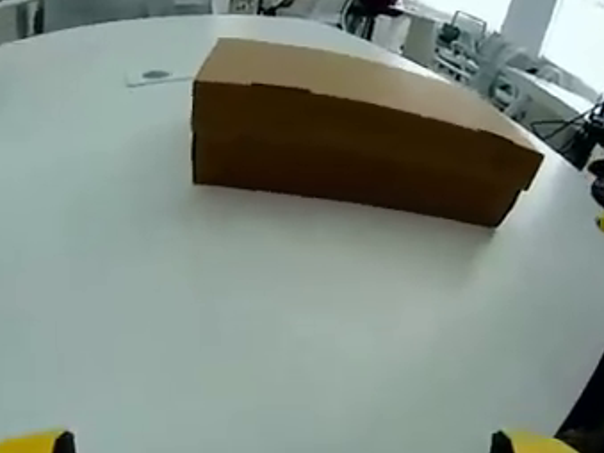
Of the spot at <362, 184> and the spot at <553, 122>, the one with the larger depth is the spot at <553, 122>.
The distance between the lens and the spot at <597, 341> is 26.1 cm.
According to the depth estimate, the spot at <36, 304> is 18.6 cm from the camera.
